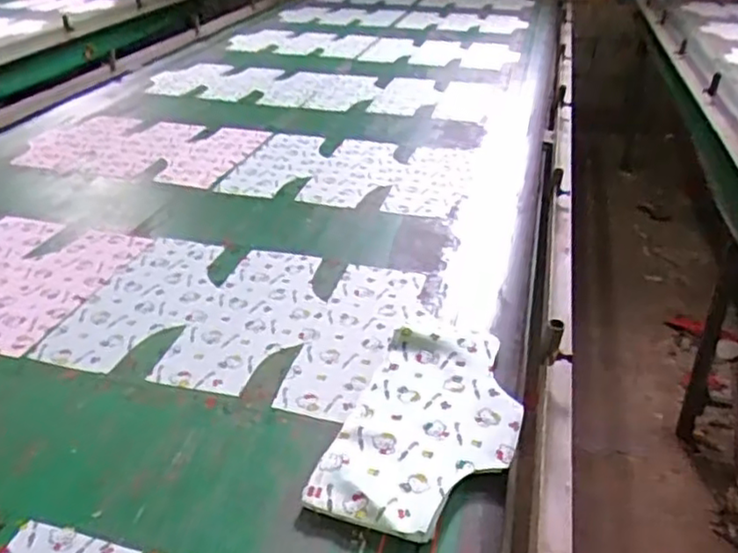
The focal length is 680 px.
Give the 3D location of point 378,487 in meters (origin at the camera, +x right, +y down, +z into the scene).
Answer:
(0.009, 0.206, 0.661)

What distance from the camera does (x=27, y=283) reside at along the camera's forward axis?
3.400ft

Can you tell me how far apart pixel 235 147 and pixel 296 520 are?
1.095 meters

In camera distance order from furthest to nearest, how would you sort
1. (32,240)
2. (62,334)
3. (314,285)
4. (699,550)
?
1. (699,550)
2. (32,240)
3. (314,285)
4. (62,334)

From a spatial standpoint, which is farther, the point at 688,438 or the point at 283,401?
the point at 688,438

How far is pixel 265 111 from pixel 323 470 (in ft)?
4.796

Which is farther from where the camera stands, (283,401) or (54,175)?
(54,175)

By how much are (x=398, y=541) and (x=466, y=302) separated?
40.4 centimetres

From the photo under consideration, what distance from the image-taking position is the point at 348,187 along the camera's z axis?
1.350m

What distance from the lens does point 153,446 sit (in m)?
0.740

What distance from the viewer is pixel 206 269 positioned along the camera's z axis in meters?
1.060

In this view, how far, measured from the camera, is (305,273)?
1.044 metres

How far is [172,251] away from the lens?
44.03 inches

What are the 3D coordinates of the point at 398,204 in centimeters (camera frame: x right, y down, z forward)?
(5.5, -13.6, 126.8)

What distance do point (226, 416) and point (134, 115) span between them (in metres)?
1.293

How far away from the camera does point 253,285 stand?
39.92 inches

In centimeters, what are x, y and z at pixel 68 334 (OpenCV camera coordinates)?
(-40.4, 7.9, 91.2)

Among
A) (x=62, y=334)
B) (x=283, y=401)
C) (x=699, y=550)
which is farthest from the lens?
(x=699, y=550)

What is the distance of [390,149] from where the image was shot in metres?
1.548

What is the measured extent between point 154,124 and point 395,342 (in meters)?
1.189

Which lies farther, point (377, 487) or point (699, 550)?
point (699, 550)

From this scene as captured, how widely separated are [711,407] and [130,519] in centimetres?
193.3

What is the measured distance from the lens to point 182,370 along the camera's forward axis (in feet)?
2.751
